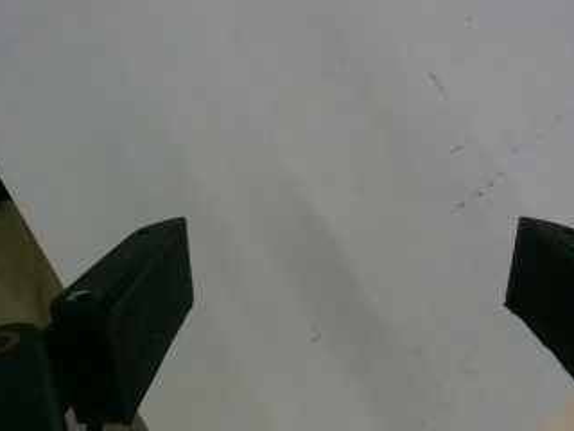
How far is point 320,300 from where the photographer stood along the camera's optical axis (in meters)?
0.209

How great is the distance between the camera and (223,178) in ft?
0.728

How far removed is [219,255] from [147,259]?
13.8 centimetres

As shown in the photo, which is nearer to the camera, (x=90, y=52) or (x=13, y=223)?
(x=90, y=52)

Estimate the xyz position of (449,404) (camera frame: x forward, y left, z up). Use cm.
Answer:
(19.7, -8.5, -9.9)

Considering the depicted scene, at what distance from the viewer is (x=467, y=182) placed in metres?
0.210

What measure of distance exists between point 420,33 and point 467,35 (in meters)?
0.027

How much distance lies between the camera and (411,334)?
0.667ft

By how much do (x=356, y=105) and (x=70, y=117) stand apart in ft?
0.542

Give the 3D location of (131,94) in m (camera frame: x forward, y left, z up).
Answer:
(0.232, 0.090, 0.071)

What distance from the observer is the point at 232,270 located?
0.707 ft

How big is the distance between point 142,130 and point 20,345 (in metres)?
0.185

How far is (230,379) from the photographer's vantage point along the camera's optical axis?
0.209 meters

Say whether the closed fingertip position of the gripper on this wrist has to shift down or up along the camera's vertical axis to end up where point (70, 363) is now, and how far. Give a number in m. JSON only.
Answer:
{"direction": "down", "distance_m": 0.018}

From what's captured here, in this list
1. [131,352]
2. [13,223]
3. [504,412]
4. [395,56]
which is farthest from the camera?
[13,223]

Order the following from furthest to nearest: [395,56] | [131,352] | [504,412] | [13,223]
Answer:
[13,223]
[395,56]
[504,412]
[131,352]

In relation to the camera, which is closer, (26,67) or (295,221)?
(295,221)

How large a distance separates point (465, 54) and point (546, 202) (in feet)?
0.313

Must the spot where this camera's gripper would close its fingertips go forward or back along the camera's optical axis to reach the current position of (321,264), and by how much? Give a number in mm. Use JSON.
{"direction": "forward", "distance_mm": 100}

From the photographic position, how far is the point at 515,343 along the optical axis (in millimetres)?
198

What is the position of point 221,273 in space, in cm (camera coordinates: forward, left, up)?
(21.6, 3.5, -3.2)

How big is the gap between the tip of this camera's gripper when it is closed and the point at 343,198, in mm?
106

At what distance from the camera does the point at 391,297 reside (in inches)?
8.12

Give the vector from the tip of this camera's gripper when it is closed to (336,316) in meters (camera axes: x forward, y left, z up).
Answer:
(0.096, -0.010, -0.048)

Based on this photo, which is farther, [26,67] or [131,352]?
[26,67]

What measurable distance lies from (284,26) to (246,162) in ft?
0.279

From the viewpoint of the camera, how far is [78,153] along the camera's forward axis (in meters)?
0.231
